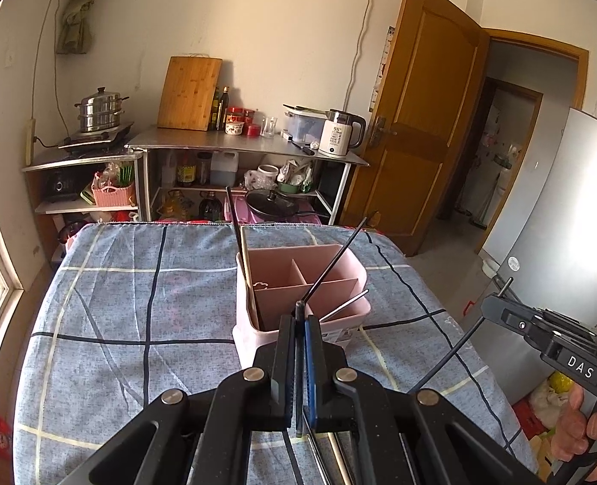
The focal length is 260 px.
Q: Please tell me the depth of the surface at (364, 50) as seen from the camera. Report lengths in mm.
A: about 1355 mm
Q: Camera-to-surface at (111, 312) range in mm?
A: about 321 mm
Q: So how much further back is the surface at (333, 122) than the surface at (438, 388), then in mm?
A: about 872 mm
Q: Check if the surface at (484, 250) is closer to camera than the surface at (259, 37). Write 1 for yes and 0 for no.
A: 0
Q: Is the surface at (332, 271) less than 560 mm out from the lens? Write 1 for yes and 0 for no.
A: 1
Q: I'm wondering how far the surface at (364, 50) is from the surface at (333, 122). Report lengths in mm.
A: about 737 mm
